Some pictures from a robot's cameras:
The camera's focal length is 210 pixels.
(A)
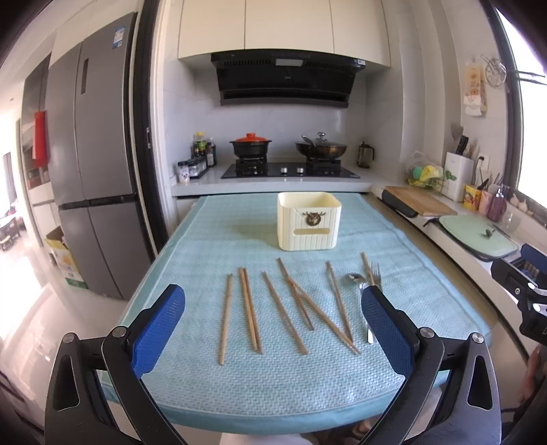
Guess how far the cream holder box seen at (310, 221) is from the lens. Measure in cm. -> 51.9 centimeters
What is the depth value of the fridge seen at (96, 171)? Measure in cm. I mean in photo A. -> 81.7 centimeters
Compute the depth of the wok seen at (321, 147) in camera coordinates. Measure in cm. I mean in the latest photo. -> 106.5 centimeters
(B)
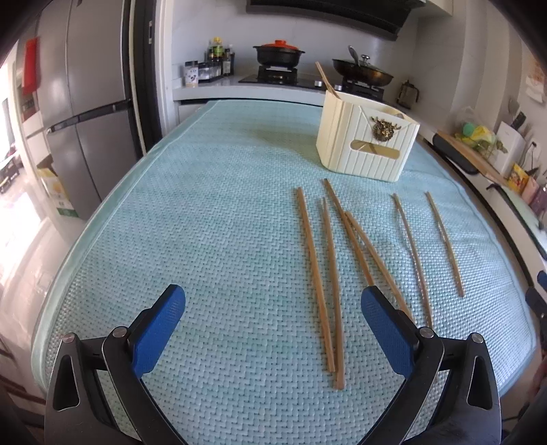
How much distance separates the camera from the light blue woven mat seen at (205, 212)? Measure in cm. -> 24.7 centimeters
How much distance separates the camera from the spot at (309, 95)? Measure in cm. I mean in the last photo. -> 64.3 centimeters
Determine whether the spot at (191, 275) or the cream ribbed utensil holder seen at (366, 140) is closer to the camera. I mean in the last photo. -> The spot at (191, 275)
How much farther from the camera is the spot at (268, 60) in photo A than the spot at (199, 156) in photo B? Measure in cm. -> 56.9 centimeters
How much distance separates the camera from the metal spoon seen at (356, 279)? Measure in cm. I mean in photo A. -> 44.1 centimeters
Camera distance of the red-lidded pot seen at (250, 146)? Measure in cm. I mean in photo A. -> 111.0 centimeters
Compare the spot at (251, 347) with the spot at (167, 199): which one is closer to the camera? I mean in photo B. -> The spot at (251, 347)
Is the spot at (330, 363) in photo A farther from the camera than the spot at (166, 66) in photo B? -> Nope
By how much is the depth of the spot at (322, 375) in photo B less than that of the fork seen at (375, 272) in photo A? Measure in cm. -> 33.3 centimeters
